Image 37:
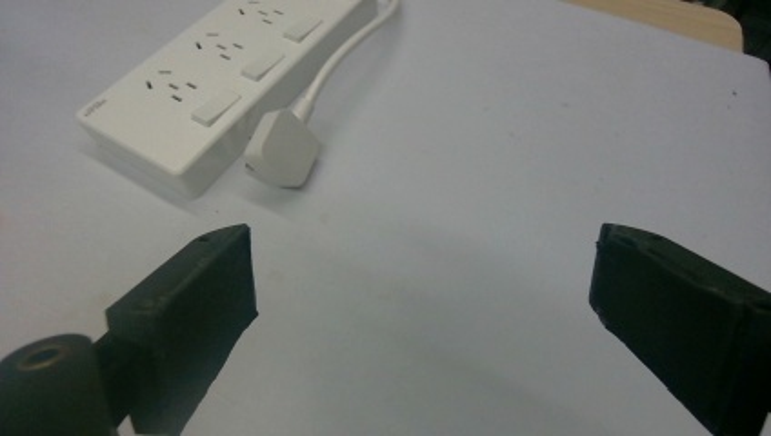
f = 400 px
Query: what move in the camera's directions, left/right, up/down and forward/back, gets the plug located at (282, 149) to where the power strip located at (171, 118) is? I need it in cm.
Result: 6.9 centimeters left, 2.1 centimeters up, 1.4 centimeters forward
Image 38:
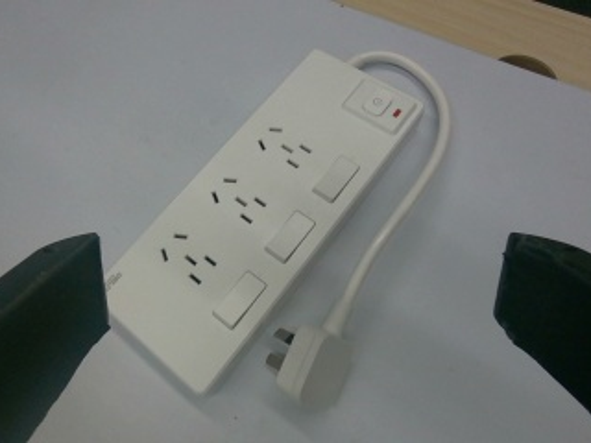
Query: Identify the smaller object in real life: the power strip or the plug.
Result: the plug
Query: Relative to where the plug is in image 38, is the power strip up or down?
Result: up
